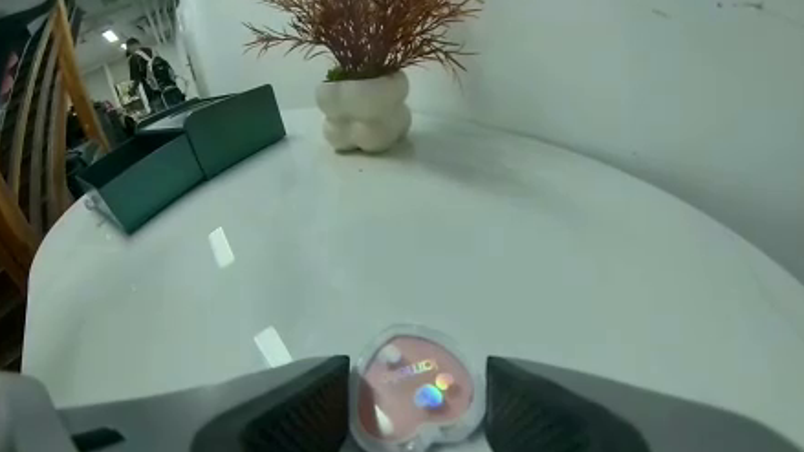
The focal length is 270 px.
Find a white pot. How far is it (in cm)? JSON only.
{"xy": [369, 118], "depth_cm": 27.2}
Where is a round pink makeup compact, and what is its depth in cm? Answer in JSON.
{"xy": [418, 394], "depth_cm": 9.6}
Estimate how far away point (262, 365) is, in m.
0.11
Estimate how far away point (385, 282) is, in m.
0.15
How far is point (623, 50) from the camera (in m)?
0.19
